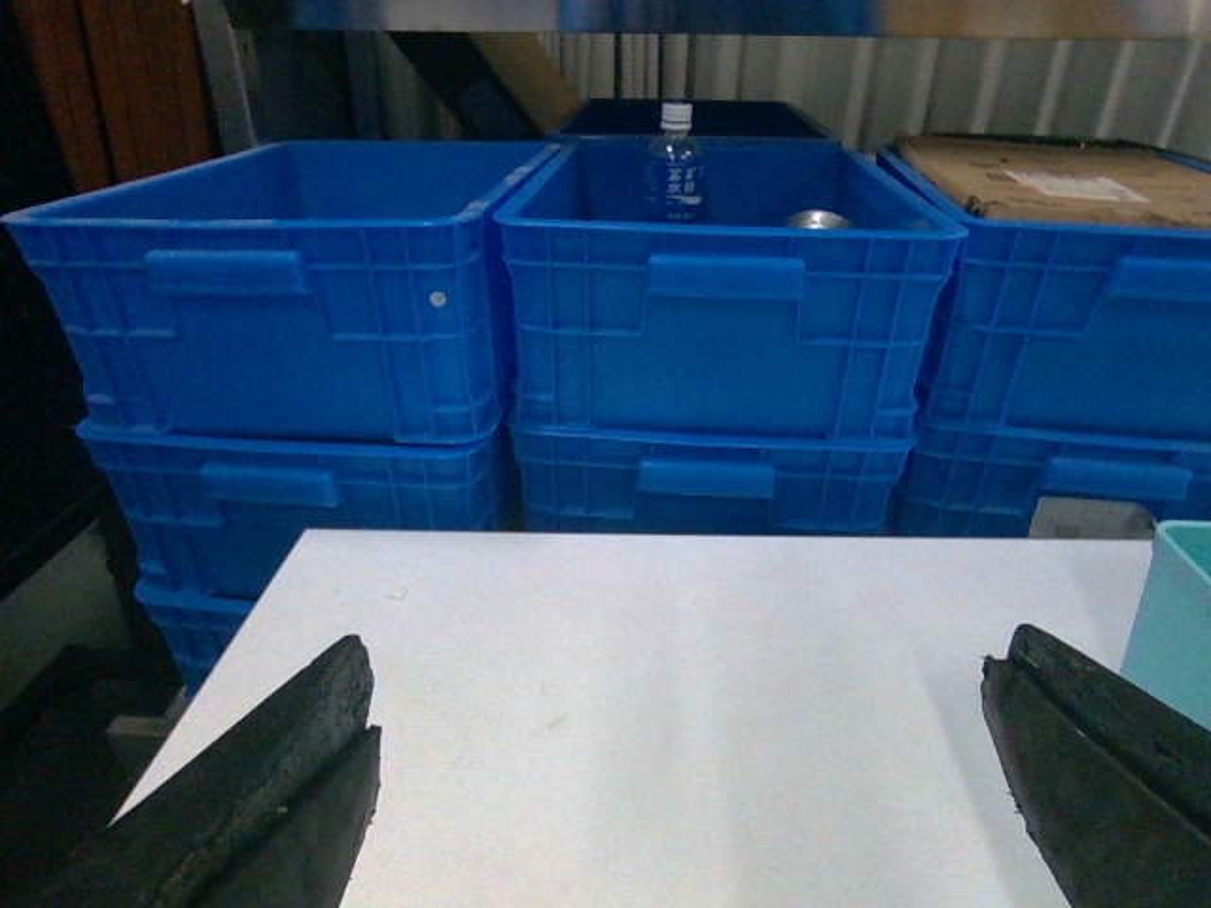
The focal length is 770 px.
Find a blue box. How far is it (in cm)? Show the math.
Location: (296, 288)
Endpoints: (50, 292), (508, 292)
Size in pixels = 508 - 50 = 458 px
True size ≈ 31.2 cm
Depth = focal length * true size / size in pixels = 770 * 31.2 / 458 = 52.5 cm
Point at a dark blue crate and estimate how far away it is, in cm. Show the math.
Location: (216, 509)
Endpoints: (124, 509), (502, 518)
Size in pixels = sqrt((502 - 124)^2 + (518 - 509)^2) = 378 px
True size ≈ 30.2 cm
Depth = focal length * true size / size in pixels = 770 * 30.2 / 378 = 61.5 cm
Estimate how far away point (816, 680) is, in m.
0.442
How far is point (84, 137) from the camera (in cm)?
78.7
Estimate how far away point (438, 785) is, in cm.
37.7
